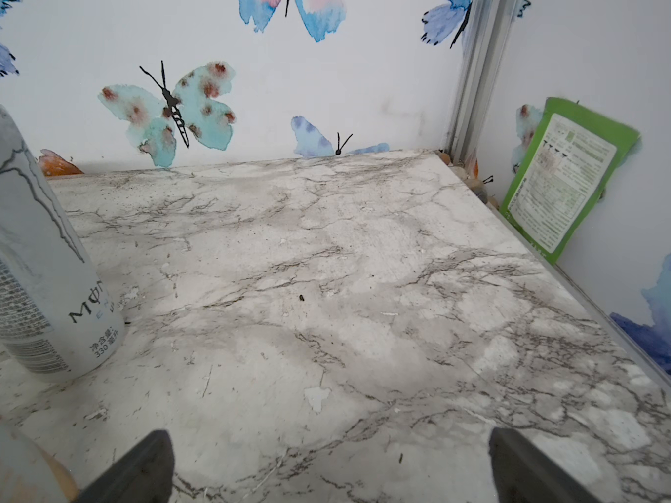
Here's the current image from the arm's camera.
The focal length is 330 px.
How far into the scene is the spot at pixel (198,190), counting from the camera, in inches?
14.7
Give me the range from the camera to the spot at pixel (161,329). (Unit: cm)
22.9
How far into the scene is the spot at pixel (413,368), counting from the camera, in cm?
21.5
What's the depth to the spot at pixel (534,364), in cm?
22.2
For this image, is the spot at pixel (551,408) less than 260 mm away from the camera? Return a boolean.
True
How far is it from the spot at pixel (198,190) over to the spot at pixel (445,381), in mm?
311
